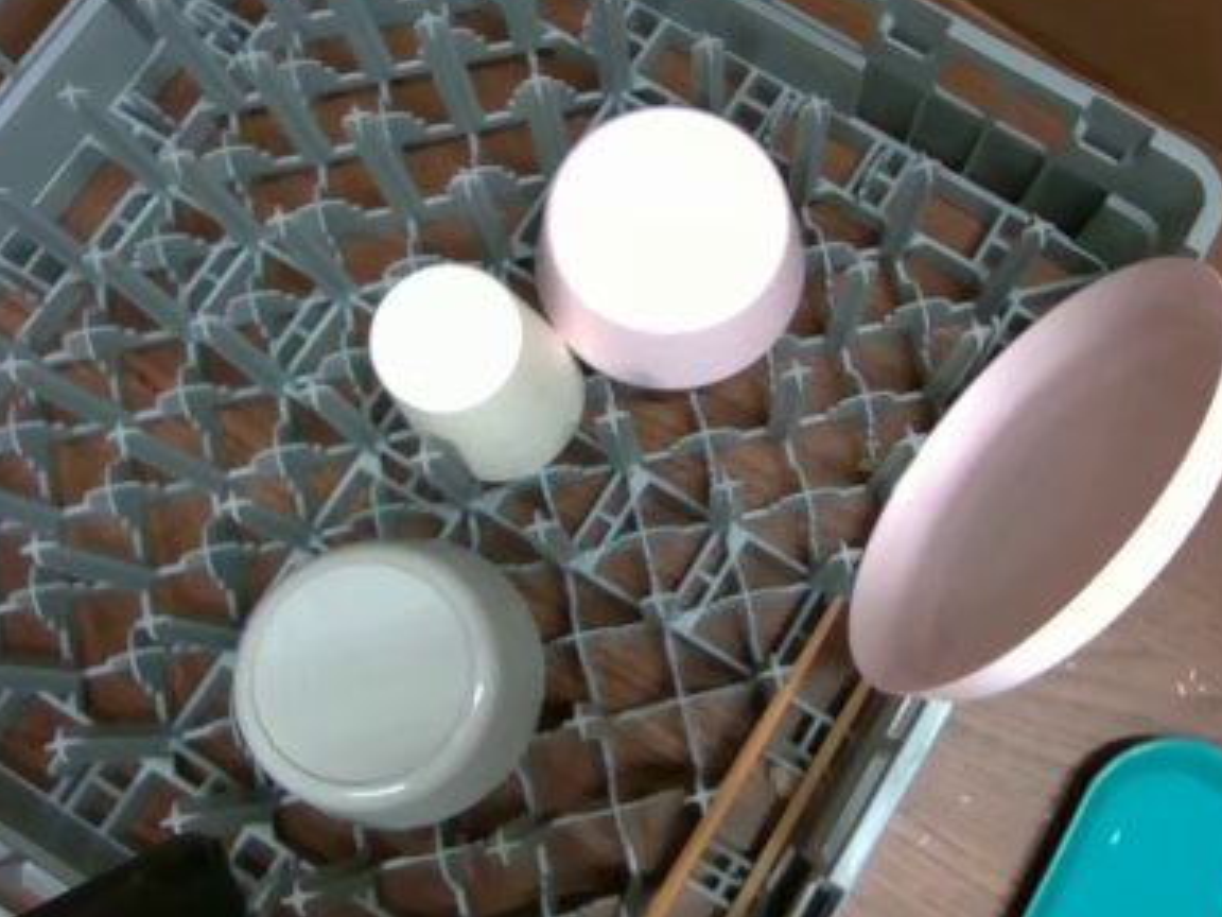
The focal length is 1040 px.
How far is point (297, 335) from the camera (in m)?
0.485
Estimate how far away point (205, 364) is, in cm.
48.6
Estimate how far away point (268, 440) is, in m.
0.483
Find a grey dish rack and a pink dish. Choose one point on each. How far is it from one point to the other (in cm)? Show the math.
Grey dish rack: at (20, 240), depth ≈ 48.6 cm
Pink dish: at (669, 246), depth ≈ 41.3 cm
Difference across the image ≈ 31.4 cm
Depth difference = 48.6 - 41.3 = 7.3 cm
Straight-line distance = √(difference across the image² + depth difference²) = √(31.4² + 7.3²) = 32.2 cm
